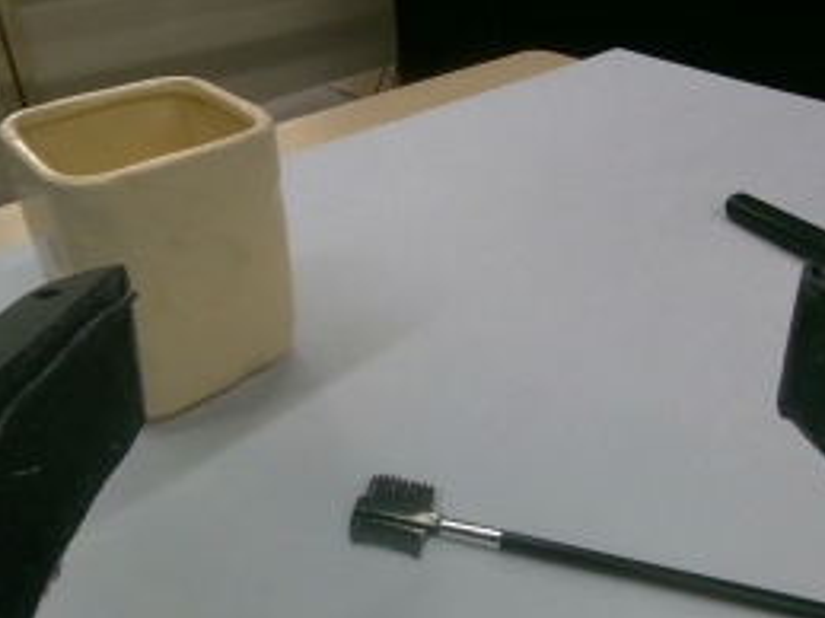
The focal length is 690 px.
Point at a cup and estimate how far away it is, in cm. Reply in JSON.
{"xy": [154, 237], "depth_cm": 22.9}
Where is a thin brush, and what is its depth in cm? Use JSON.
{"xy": [609, 559], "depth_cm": 21.6}
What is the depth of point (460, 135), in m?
0.509
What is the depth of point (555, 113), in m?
0.542
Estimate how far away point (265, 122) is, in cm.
24.8
